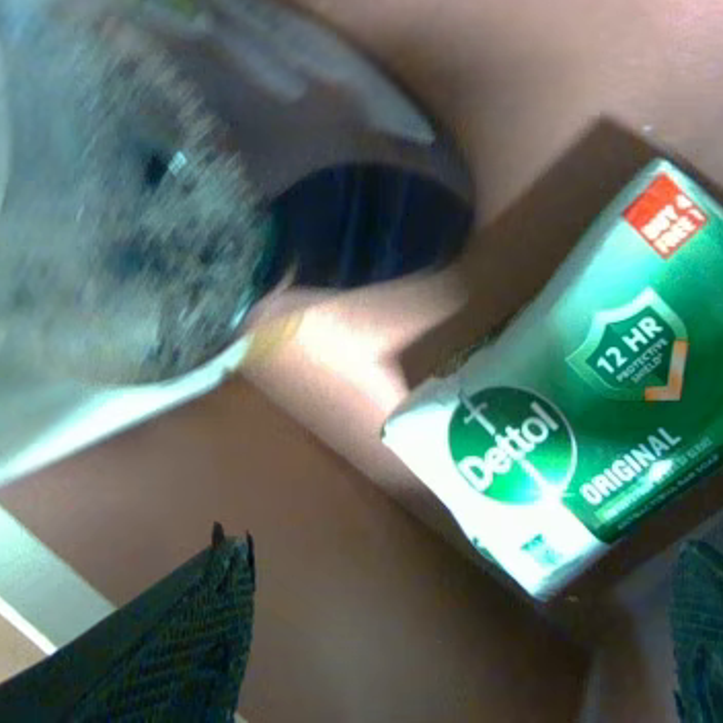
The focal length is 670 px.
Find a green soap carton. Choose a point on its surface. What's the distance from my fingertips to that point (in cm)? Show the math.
Where the fingertips would meet: pixel (460, 594), depth ≈ 9.5 cm
Green soap carton: pixel (670, 352), depth ≈ 12.2 cm
Forward = object depth - fingertip depth = 12.2 - 9.5 = 2.7 cm
Right of the fingertips ≈ 3.8 cm
Down from the fingertips ≈ -3.4 cm
Straight-line distance = √(forward² + right² + down²) = √(2.7² + 3.8² + (-3.4)²) = 5.8 cm
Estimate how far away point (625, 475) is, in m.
0.13
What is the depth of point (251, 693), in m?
0.12
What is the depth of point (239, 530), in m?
0.15
